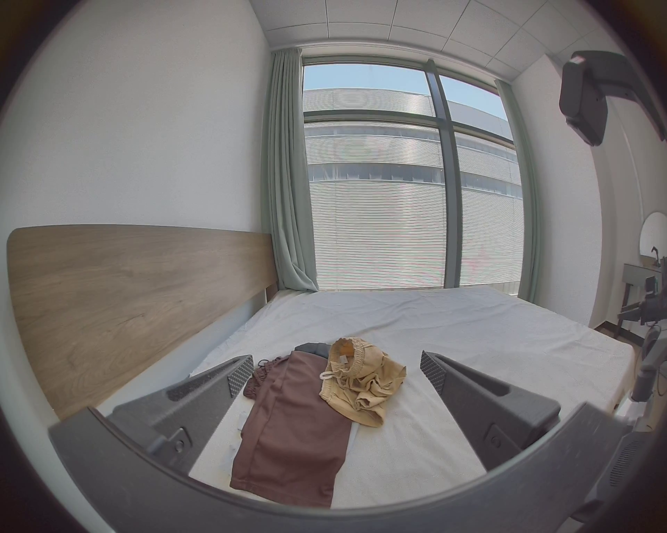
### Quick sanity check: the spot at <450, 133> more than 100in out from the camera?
No

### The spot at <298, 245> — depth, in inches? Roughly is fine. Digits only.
55

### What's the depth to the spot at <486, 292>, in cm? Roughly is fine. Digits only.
123

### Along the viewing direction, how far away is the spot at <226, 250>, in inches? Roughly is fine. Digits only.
32

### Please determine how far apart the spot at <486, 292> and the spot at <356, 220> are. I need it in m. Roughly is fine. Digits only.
1.30

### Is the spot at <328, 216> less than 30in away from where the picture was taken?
No

